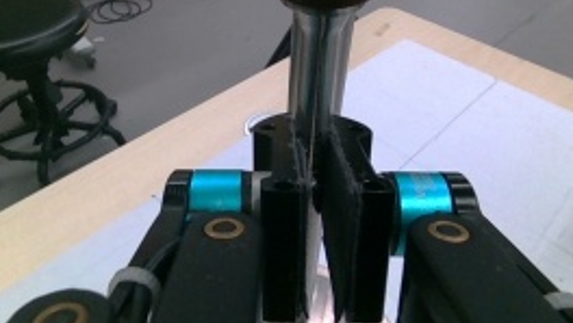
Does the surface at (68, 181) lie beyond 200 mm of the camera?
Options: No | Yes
Yes
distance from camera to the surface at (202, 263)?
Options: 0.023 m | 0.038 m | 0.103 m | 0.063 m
0.063 m
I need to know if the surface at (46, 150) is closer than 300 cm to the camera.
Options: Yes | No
Yes
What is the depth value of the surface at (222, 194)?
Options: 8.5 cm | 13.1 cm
8.5 cm
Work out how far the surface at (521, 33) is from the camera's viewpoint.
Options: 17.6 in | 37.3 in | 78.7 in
78.7 in
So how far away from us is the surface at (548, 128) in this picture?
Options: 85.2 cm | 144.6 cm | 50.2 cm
50.2 cm
